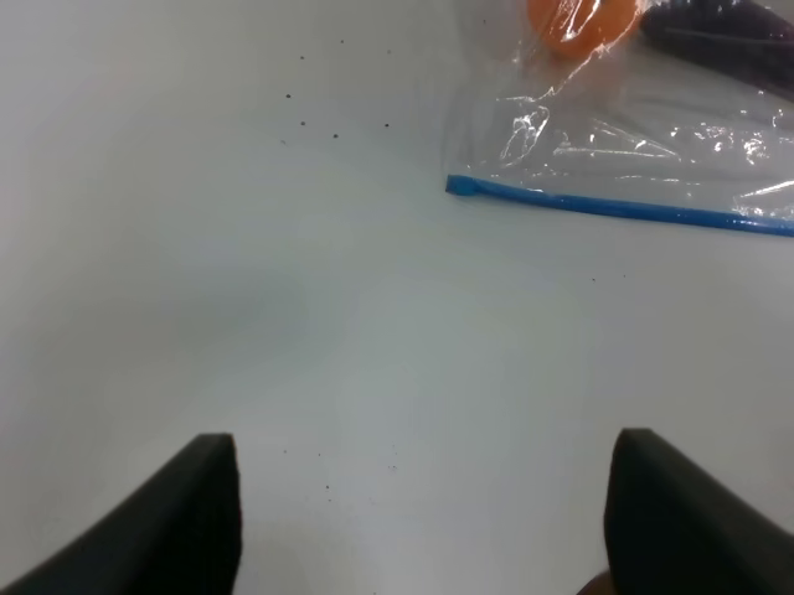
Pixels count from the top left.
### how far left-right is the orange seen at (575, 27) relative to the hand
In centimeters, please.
11.2 cm to the right.

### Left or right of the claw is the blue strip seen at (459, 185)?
Right, judging by the image.

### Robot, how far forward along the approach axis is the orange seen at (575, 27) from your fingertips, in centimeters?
Around 43.0 cm to go.

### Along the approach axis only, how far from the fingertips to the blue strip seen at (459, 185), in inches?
Approximately 13.6 in.

